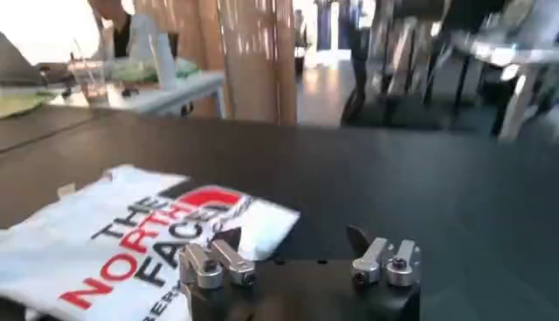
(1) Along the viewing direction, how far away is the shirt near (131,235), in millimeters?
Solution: 311 mm
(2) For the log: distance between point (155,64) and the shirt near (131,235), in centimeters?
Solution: 90.0 cm
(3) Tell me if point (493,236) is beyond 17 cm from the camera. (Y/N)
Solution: Y
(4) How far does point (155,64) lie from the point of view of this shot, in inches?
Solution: 40.7 in
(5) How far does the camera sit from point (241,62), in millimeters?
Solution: 2341 mm
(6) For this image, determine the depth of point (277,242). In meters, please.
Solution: 0.290 m
